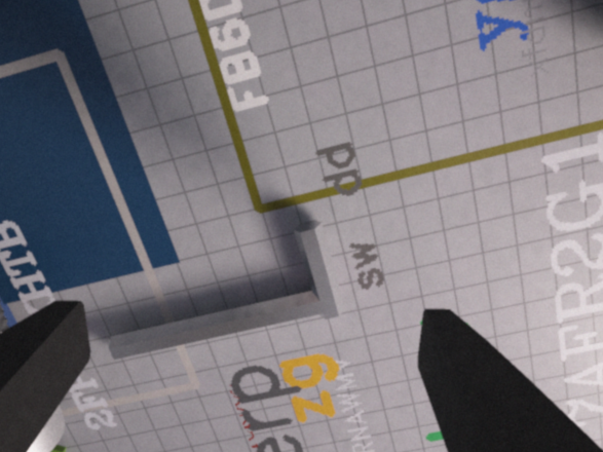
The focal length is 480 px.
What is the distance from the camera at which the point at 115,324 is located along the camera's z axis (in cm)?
15.2

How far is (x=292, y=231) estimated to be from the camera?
0.456ft

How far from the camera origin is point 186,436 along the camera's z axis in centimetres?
16.7

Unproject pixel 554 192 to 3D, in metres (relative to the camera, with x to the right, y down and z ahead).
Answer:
(0.069, -0.009, 0.132)

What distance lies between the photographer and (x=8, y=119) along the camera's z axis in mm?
130

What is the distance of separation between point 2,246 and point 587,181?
0.17 meters

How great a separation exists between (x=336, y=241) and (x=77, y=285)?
8.0cm

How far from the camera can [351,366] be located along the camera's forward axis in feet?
0.51

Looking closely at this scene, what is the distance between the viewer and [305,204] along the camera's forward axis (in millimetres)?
136

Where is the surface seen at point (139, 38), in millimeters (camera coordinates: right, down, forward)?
(-41, -47, 122)

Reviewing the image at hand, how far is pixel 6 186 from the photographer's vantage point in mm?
137

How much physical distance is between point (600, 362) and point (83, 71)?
17.3cm

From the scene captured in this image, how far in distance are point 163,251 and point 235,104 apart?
0.05 m

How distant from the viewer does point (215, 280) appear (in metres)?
0.14

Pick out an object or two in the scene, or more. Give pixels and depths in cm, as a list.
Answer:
- hex key (252,314): 14.1 cm

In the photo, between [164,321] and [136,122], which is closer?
[136,122]
